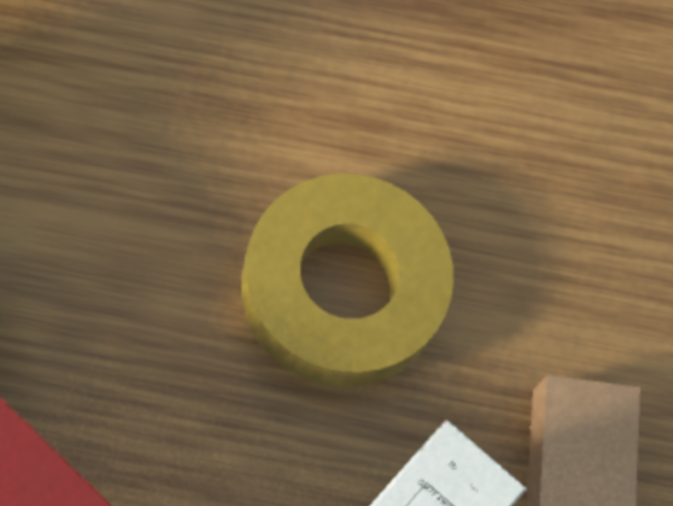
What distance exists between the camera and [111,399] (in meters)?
0.562

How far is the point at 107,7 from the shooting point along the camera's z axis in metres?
0.606

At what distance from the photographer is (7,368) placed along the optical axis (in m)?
0.560

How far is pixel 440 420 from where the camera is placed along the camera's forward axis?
0.574 metres
